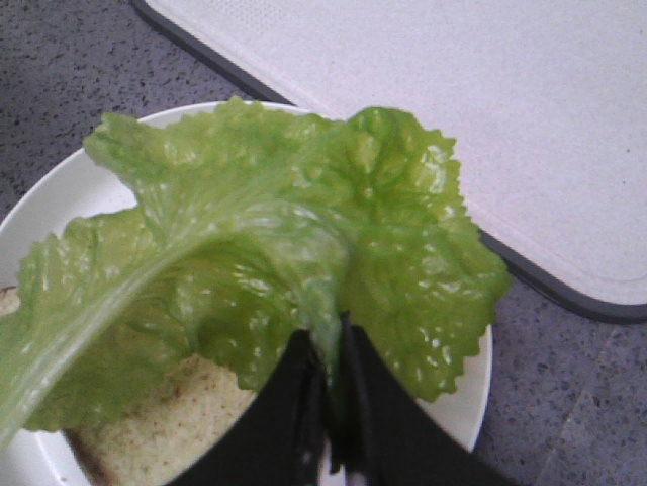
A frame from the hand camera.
Find the distance between the lettuce near (264, 254) and the camera.
1. 12.5 cm 2. 21.5 cm
=> 1.
Who is nearer to the camera, the spot at pixel (94, 313) or the spot at pixel (514, 246)?
1. the spot at pixel (514, 246) 2. the spot at pixel (94, 313)
=> 2.
Estimate the camera's range to the spot at pixel (421, 331).
1. 13.6 cm 2. 6.5 cm 3. 58.9 cm 4. 28.3 cm
=> 1.
I need to know: is the spot at pixel (365, 413) nearer the camera than the spot at pixel (89, 90) is?
1. Yes 2. No
=> 1.
